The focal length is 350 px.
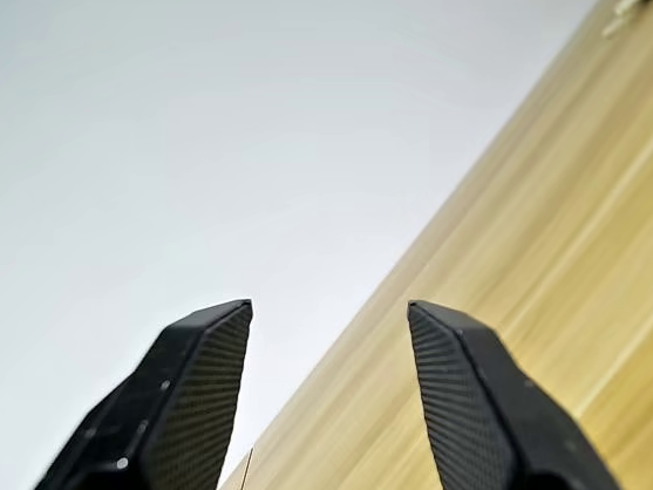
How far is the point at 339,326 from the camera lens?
650mm

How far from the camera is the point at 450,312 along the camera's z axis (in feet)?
0.28

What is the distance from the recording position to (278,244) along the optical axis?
0.64 meters

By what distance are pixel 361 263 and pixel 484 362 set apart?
593 mm

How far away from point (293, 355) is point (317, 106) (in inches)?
17.80

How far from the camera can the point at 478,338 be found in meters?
0.07

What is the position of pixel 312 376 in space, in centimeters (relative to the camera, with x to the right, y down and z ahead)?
(-2.5, 23.8, 62.5)

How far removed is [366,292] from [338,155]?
257mm

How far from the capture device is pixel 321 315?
0.64 m

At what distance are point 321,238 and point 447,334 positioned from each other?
577 millimetres

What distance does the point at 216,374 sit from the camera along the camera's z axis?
0.07 m

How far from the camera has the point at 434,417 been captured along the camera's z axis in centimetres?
8.0

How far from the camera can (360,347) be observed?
54.6 centimetres

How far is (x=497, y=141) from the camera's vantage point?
2.179 feet

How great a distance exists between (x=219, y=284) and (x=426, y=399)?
0.58m

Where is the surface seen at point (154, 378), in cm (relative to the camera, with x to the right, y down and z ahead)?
(-2.9, 2.3, 5.9)

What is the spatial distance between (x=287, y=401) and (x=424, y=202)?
44.9cm

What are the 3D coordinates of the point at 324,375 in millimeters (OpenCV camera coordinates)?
(-4, 221, 586)
